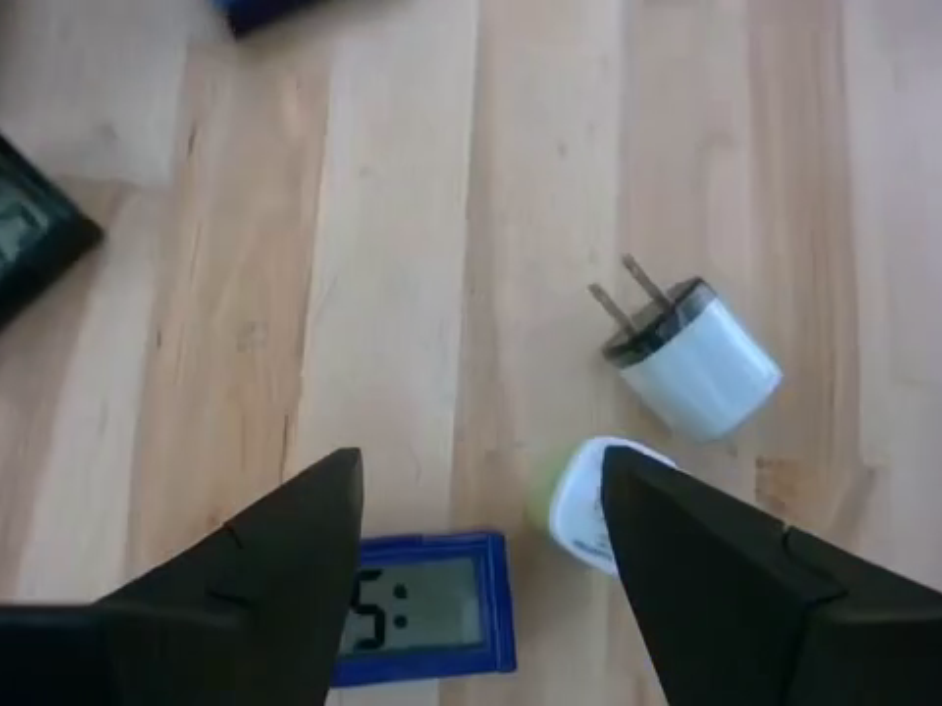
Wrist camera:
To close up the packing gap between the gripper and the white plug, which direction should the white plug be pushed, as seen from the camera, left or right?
left
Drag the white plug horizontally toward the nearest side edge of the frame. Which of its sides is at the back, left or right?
left
